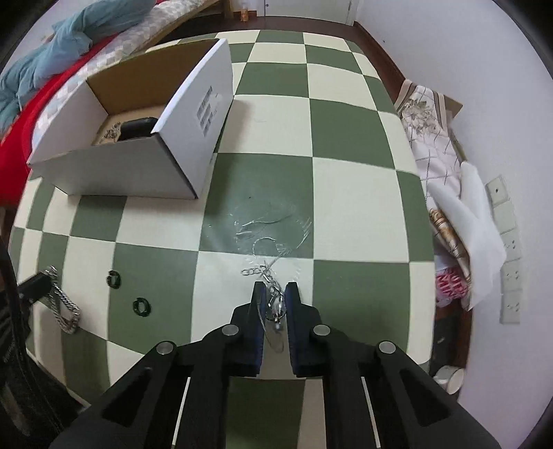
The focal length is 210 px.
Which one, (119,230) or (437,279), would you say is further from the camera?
(437,279)

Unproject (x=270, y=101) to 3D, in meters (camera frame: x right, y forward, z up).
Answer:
(-0.004, 0.179, 0.130)

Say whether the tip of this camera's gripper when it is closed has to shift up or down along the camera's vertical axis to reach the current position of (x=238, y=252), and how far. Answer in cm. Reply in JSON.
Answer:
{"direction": "up", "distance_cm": 2.5}

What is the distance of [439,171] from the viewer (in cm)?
42.9

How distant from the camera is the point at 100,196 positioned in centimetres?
14.8

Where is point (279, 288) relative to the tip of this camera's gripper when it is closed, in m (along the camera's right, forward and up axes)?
(0.002, 0.001, 0.003)

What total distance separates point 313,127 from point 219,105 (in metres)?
0.083

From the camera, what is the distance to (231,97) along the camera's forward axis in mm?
170

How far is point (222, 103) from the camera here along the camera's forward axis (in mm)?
150

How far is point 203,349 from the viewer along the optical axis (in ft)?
0.204

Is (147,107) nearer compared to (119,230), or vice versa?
(119,230)

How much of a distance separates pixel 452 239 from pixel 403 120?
35.2 centimetres

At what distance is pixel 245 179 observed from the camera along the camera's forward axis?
15.3 centimetres

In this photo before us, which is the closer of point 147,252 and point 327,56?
point 147,252

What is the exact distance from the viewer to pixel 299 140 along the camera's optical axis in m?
0.165

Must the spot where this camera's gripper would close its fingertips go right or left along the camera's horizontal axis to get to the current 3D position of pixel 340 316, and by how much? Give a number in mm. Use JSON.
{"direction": "right", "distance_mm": 41}

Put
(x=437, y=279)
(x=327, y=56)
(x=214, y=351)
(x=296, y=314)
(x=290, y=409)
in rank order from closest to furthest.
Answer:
(x=214, y=351) → (x=296, y=314) → (x=290, y=409) → (x=327, y=56) → (x=437, y=279)

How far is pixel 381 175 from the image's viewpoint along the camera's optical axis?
158 millimetres

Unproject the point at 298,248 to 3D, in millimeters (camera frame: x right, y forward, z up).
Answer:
(15, 139, -9)

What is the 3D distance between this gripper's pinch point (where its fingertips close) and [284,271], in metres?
0.015

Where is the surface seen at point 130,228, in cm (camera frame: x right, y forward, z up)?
(-11.4, 14.0, 0.5)

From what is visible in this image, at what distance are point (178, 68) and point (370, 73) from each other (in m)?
0.242

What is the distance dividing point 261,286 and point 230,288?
0.086 ft

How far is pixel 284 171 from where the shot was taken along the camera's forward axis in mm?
155

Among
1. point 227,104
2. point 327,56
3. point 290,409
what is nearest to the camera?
point 290,409

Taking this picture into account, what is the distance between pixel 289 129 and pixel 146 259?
15.6 centimetres

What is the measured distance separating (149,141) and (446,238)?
0.556m
